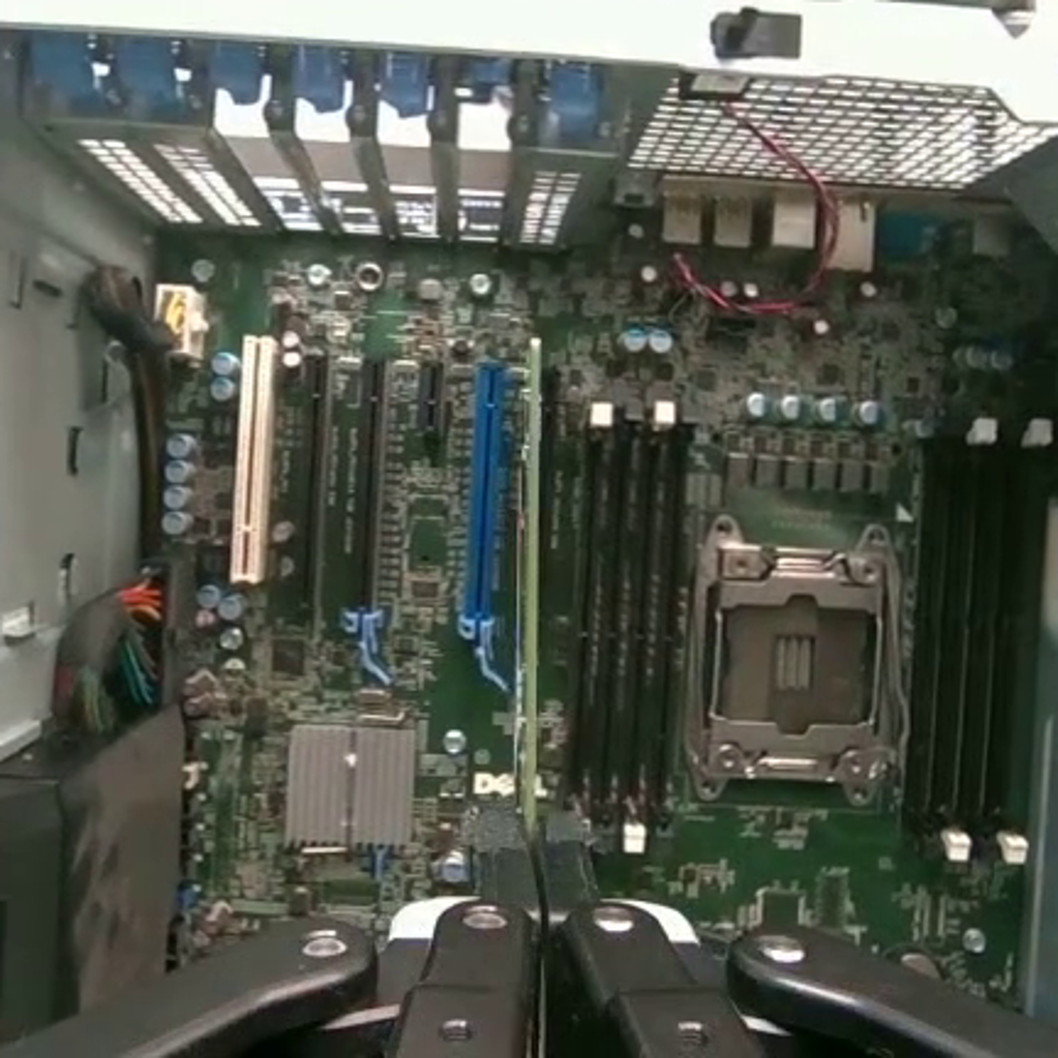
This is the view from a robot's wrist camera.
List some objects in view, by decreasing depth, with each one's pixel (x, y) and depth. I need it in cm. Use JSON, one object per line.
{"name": "green motherboard", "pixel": [444, 527], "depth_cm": 35.1}
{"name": "red wire", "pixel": [826, 206], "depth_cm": 32.1}

